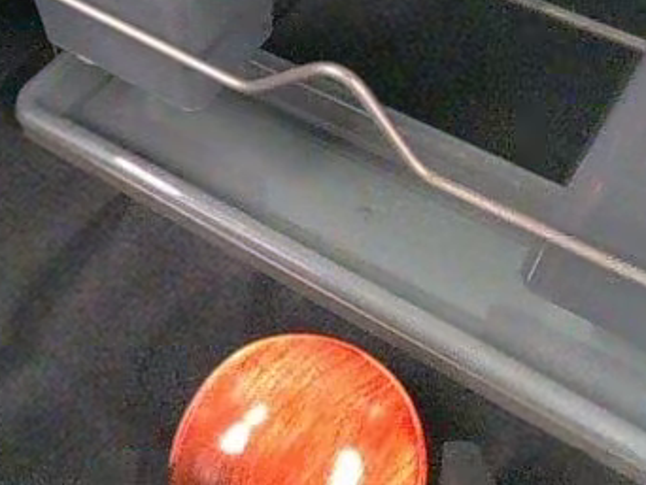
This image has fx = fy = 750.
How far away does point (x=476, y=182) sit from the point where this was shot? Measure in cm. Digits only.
23.5
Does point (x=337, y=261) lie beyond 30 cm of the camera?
No
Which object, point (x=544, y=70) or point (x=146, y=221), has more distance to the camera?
point (x=544, y=70)
